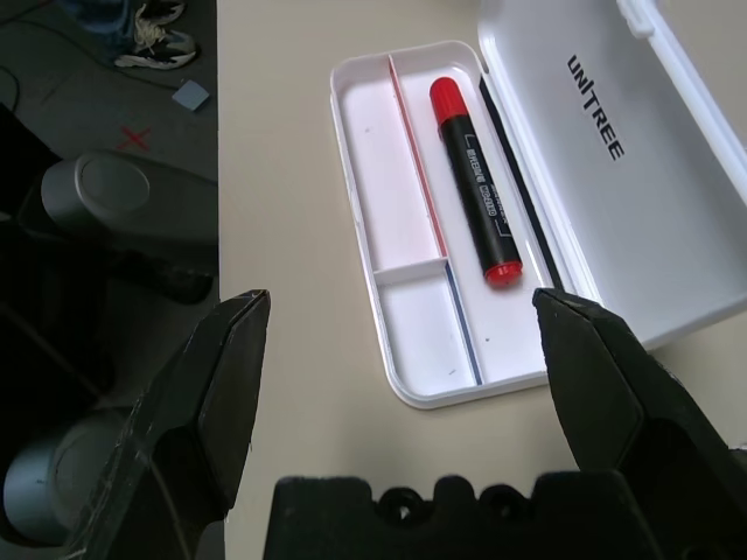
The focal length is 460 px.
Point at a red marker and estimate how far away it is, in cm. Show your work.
Position in the image: (474, 180)
Edges: (457, 188), (490, 178)
Apparent span = √((490 - 457)² + (188 - 178)²) = 34 px
Physical span ≈ 1.6 cm
Distance from the camera = focal length · physical span / apparent span = 460 · 1.6 / 34 = 21.6 cm
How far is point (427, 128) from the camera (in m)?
0.258
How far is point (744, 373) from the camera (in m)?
0.201
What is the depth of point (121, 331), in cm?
101.7
